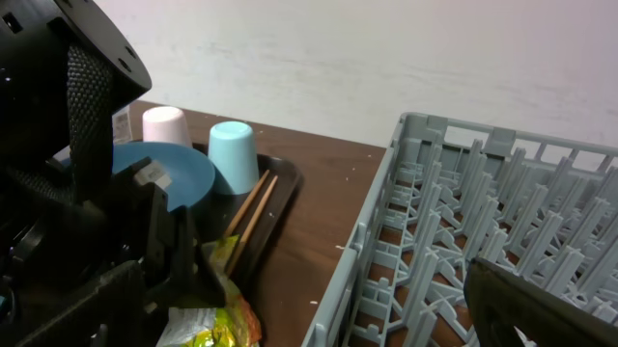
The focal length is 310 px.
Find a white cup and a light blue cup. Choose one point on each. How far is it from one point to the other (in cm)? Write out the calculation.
White cup: at (164, 120), depth ~ 44.0 cm
Light blue cup: at (233, 154), depth ~ 40.7 cm
Gap across the image ~ 11.7 cm
Depth gap = 44.0 - 40.7 = 3.3 cm
Straight-line distance = sqrt(gap across the image**2 + depth gap**2) = sqrt(11.7**2 + 3.3**2) = 12.2 cm
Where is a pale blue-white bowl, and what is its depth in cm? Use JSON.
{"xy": [187, 165], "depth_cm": 42.8}
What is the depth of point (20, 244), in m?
0.134
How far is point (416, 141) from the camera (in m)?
0.495
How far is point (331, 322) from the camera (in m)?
0.169
